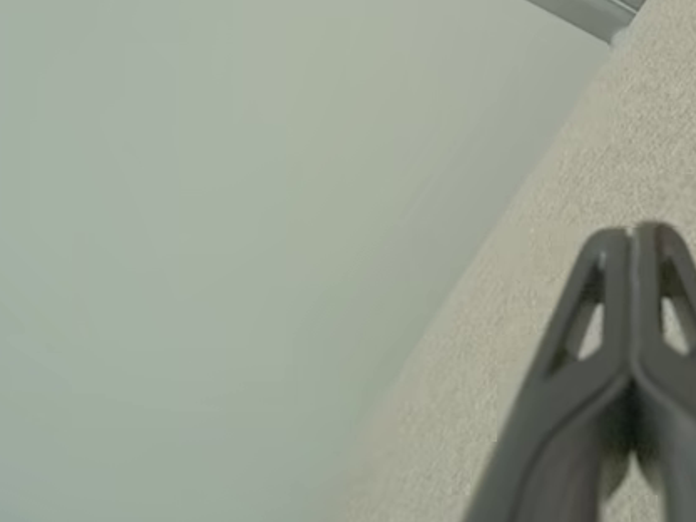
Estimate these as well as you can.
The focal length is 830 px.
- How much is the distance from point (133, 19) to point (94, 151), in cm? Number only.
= 12.6
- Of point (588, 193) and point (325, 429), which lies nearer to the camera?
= point (588, 193)
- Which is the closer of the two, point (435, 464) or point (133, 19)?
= point (435, 464)
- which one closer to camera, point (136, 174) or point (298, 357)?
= point (136, 174)
